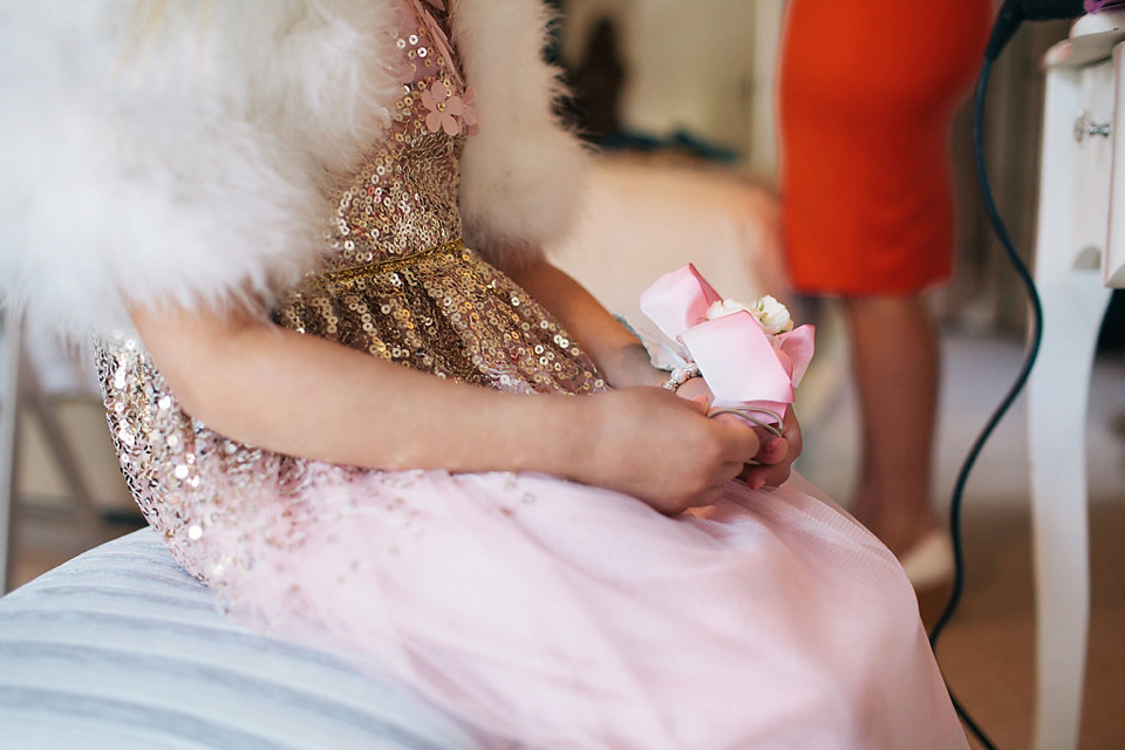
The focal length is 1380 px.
The longest visible dimension of the pink satin ribbon bow near column 730, row 346 is 10 cm.
Measured along its longest side, the white rose flower near column 758, row 311 is about 5 cm.
The distance between the lens and the pink satin ribbon bow near column 730, row 346 is 74 cm.
